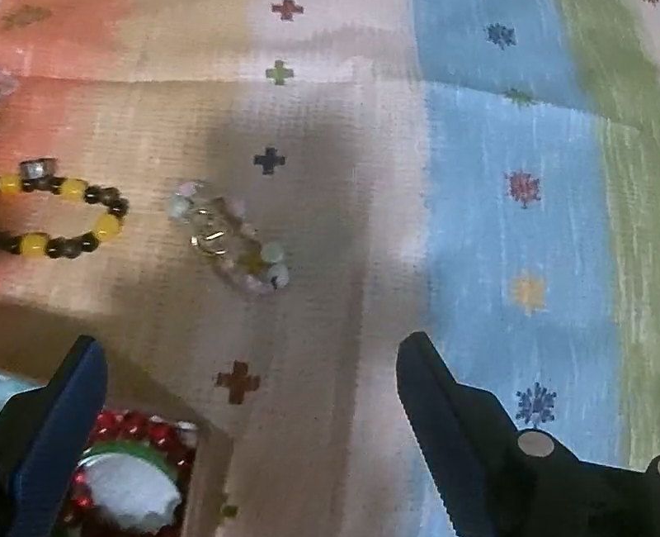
Operator: Let me know the depth of the cloth near (493,27). Measure in meters. Format: JSON
Robot: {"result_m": 0.304}
Operator: What's the distance from my viewpoint to the point at (311,50)? Measure in meters. Format: JSON
Robot: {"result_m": 0.283}
Operator: Depth check: which is nearer the camera, the point at (572,148) or the point at (441,306)? Format: JSON
Robot: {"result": "point at (441,306)"}
Operator: At what distance from the camera does the point at (373,398) appear? Measure in meters. Format: JSON
Robot: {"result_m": 0.218}
Operator: Camera distance of the point at (409,369)? Measure in meters. Format: JSON
Robot: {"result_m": 0.114}
Operator: Tell me the distance from the viewpoint to the point at (285,306). Measure in meters. Format: JSON
Robot: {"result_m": 0.233}
Operator: What distance separates the point at (149,104) from the camera? Measure in meters. Format: JSON
Robot: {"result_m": 0.266}
